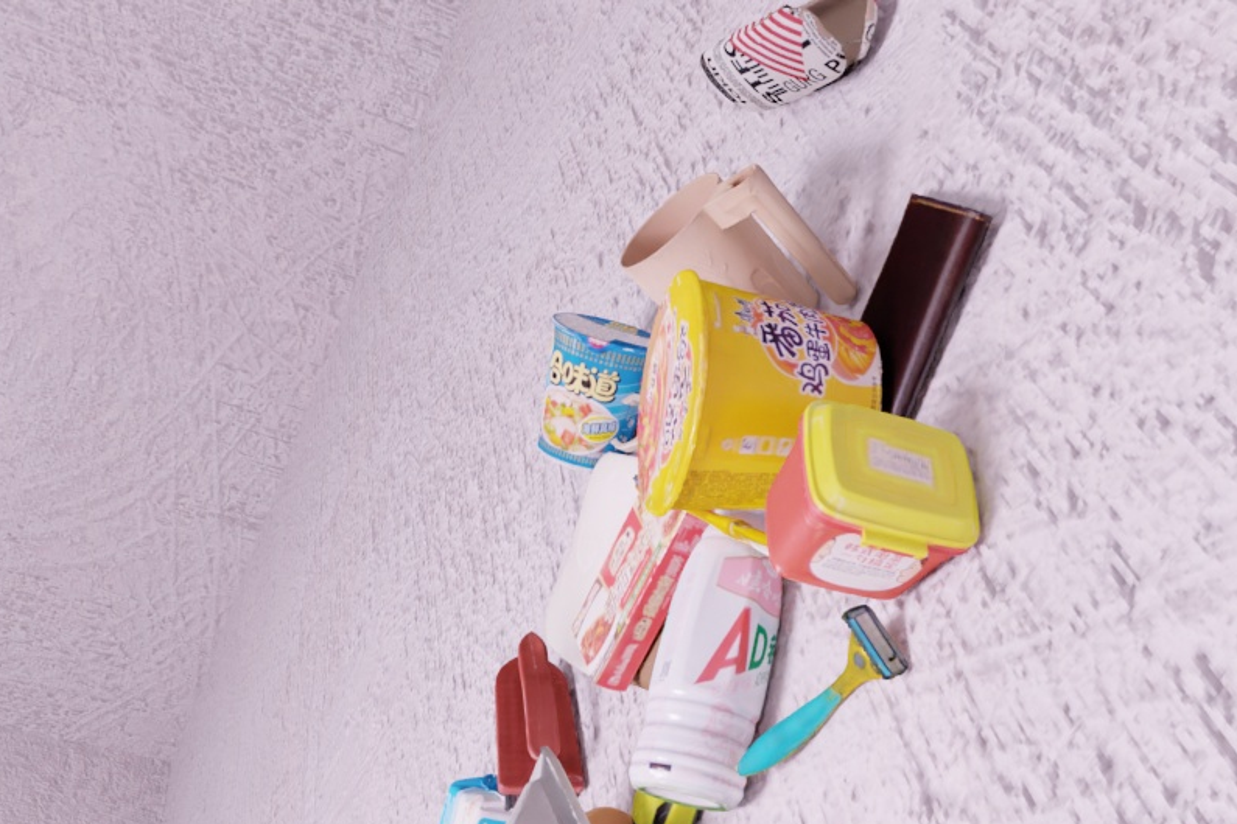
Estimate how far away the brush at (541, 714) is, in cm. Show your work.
Edge pixels: (530, 632), (579, 792)
Real size across the view ≈ 12.8 cm
Size in the image = √((579 − 530)² + (792 − 632)²) = 167 px
Focal length ≈ 1430 px
Distance = focal length × real size / size in the image = 1430 × 12.8 / 167 = 109.6 cm
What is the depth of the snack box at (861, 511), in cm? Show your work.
Edge pixels: (766, 500), (978, 499)
Real size across the view ≈ 10.6 cm
Size in the image = √((978 − 766)² + (500 − 499)²) = 212 px
Distance = focal length × real size / size in the image = 1430 × 10.6 / 212 = 71.5 cm
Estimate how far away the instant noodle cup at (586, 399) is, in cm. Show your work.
Edge pixels: (601, 317), (581, 466)
Real size across the view ≈ 12.1 cm
Size in the image = √((601 − 581)² + (466 − 317)²) = 150 px
Distance = focal length × real size / size in the image = 1430 × 12.1 / 150 = 115.4 cm
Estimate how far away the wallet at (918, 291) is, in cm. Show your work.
Edge pixels: (968, 208), (884, 410)
Real size across the view ≈ 12.3 cm
Size in the image = √((968 − 884)² + (410 − 208)²) = 219 px
Distance = focal length × real size / size in the image = 1430 × 12.3 / 219 = 80.3 cm
